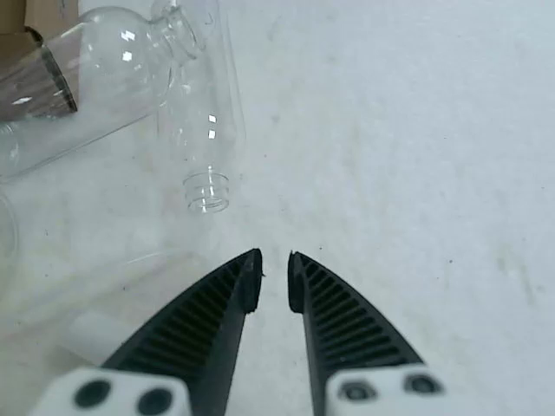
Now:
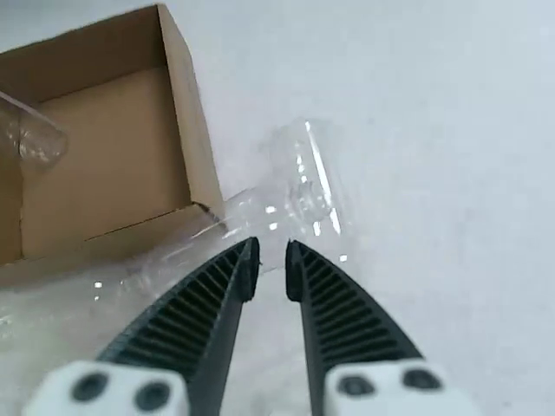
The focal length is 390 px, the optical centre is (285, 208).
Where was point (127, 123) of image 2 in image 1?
out of view
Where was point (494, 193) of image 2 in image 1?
[402, 108]
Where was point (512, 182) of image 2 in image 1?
[419, 101]
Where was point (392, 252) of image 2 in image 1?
[292, 148]
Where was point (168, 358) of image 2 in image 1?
on the gripper
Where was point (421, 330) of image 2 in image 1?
[313, 229]
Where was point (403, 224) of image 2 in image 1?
[307, 123]
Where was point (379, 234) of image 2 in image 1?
[280, 128]
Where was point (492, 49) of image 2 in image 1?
out of view
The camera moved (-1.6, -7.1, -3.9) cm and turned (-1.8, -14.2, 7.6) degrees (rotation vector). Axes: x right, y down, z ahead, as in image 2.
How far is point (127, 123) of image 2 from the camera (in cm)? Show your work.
Same point in image 1: out of view, so can't triangulate
Estimated depth ≈ 33.6 cm
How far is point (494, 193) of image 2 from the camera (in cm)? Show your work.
Same point in image 1: (402, 108)
Lens distortion: small
With the camera's turn undone = (402, 108) rotated by (1.8, 14.2, -7.6) degrees = (502, 59)
Disparity in y = 59 - 193 = -134 px
Pixels from centre = 59 - 208 = -149 px
Depth = (focal length · move down - pixels from centre · move ahead) / disparity = (390 · (-7.1) - (-149) · (-3.9)) / (-134) = (-2769 - 581.1) / (-134) = -3350.1 / (-134) = 25.0 cm
